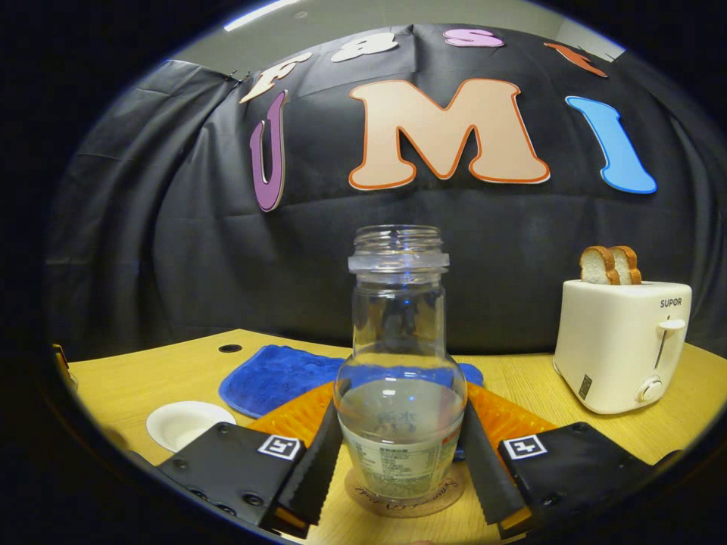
- depth offset the point at (323, 363) relative to the point at (389, 291): 24.0cm
- depth offset the point at (223, 194) relative to the point at (383, 286): 51.9cm
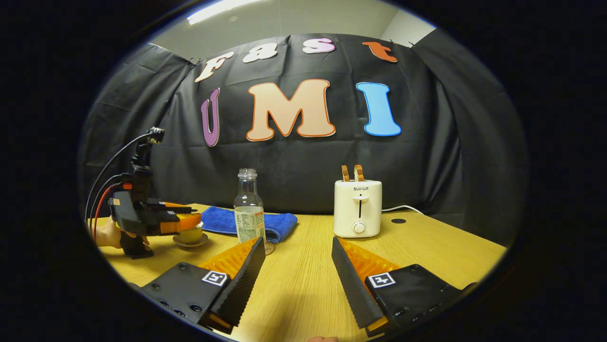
- depth offset the point at (358, 121) relative to the point at (392, 257): 30.3cm
- depth offset the point at (246, 159) relative to the point at (348, 214): 28.5cm
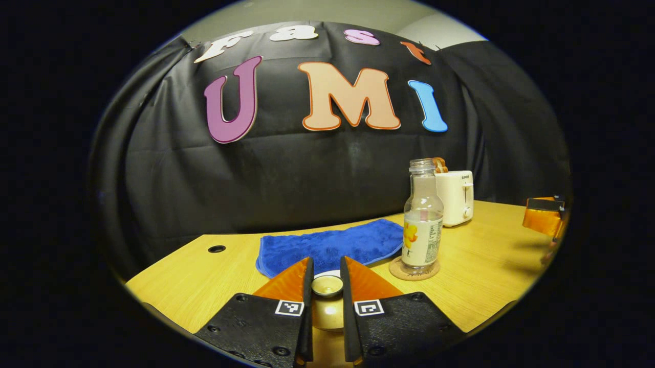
- depth offset the point at (288, 139) relative to the point at (247, 299): 39.1cm
